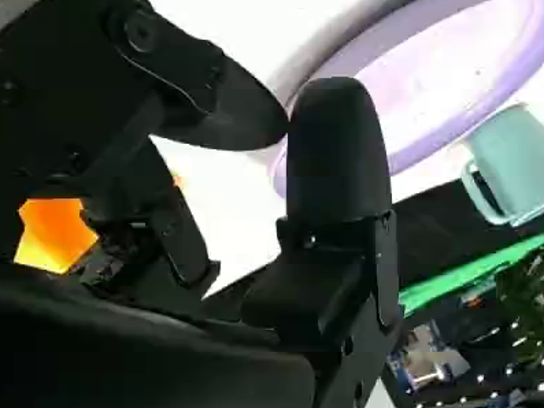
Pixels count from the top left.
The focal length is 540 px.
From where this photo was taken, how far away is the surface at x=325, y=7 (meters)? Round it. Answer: 0.22 m.
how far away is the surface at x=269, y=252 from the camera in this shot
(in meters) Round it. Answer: 0.55 m.
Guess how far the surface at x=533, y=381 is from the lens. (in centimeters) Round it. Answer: 399 cm.
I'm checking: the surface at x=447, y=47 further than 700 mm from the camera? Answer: No.
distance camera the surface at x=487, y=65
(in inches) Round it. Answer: 14 in.
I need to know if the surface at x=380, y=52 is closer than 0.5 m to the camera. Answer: Yes.
